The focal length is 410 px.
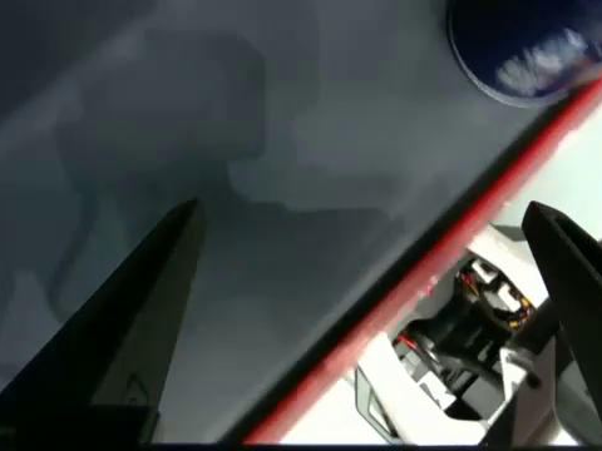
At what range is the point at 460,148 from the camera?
169mm

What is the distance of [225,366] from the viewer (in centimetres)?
15.9

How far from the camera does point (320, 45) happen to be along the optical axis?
0.169 meters

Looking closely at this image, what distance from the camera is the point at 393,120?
16.9 cm

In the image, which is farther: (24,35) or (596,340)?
(24,35)

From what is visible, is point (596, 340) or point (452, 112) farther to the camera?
point (452, 112)

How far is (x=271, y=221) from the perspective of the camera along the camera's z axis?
0.164 m

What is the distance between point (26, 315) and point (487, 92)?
20.0 cm

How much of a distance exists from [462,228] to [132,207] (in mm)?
133

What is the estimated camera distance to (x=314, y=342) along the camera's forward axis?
0.528ft

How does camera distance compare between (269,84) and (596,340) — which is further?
(269,84)

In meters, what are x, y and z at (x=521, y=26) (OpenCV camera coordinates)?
(0.073, -0.066, 0.131)

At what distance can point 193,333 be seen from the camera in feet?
0.523

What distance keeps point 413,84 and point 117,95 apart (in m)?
0.117

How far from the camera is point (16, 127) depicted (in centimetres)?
16.1

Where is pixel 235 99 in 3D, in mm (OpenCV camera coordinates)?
(-25, -50, 166)

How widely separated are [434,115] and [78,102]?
0.140 metres

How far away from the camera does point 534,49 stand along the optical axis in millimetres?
134

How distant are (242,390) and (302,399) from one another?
24 millimetres

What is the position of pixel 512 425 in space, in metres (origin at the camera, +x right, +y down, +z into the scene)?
(0.156, 0.148, 0.288)

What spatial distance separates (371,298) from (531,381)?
0.758 feet
